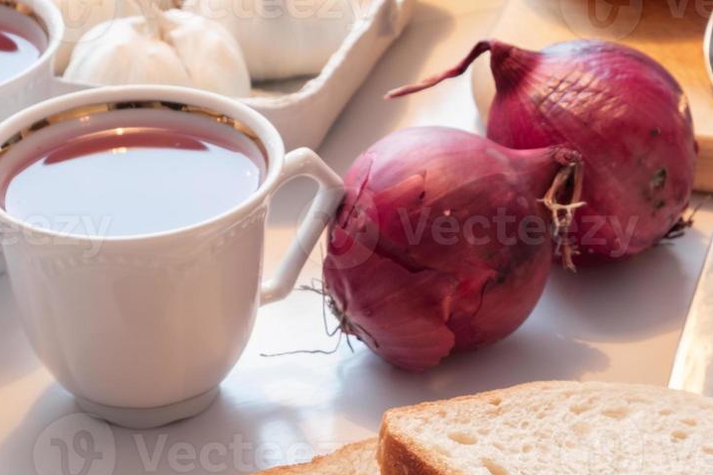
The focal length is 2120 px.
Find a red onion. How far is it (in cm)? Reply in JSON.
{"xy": [601, 131], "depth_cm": 60.5}
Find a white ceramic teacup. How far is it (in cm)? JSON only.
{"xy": [146, 283], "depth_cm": 53.3}
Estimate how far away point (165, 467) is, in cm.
57.2
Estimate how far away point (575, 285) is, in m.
0.641
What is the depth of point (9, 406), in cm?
59.4
